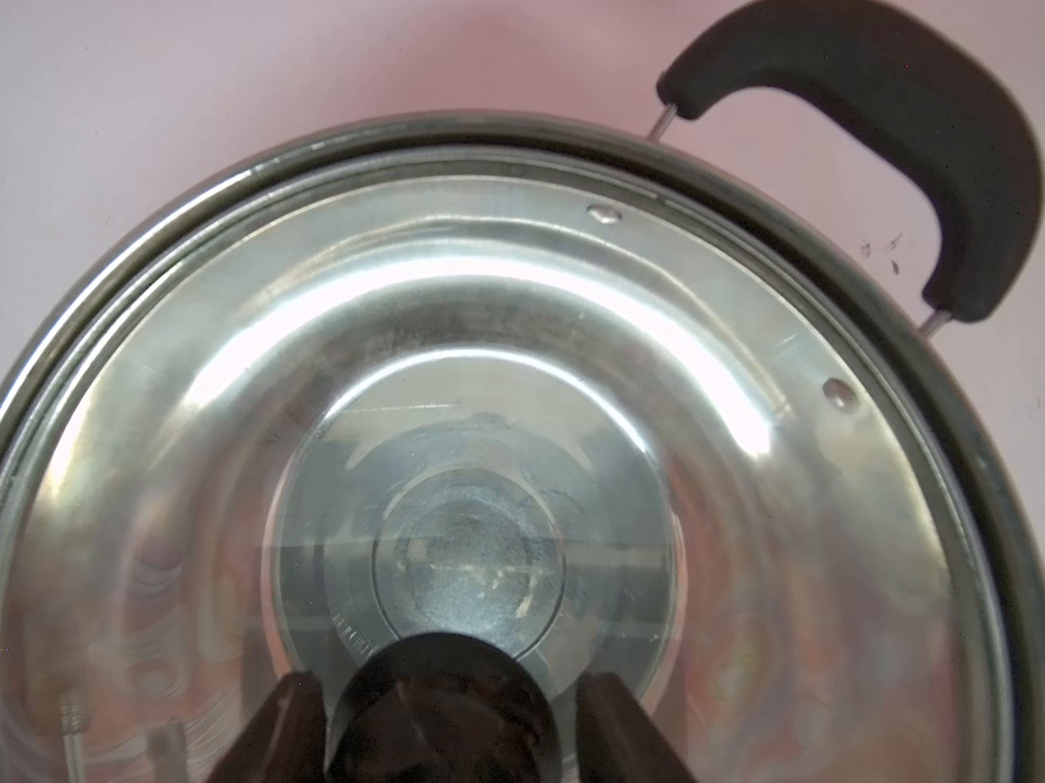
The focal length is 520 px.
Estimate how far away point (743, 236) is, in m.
0.12
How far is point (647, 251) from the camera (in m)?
0.13
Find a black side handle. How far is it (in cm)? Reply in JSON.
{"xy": [830, 46], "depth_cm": 11.4}
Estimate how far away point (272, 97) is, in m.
0.25
